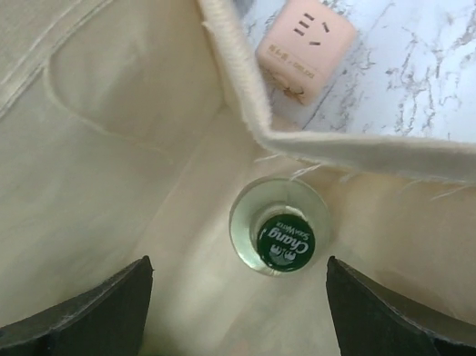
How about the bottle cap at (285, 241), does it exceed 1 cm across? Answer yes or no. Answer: Yes.
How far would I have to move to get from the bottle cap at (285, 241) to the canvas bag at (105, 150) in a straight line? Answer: Roughly 8.7 cm.
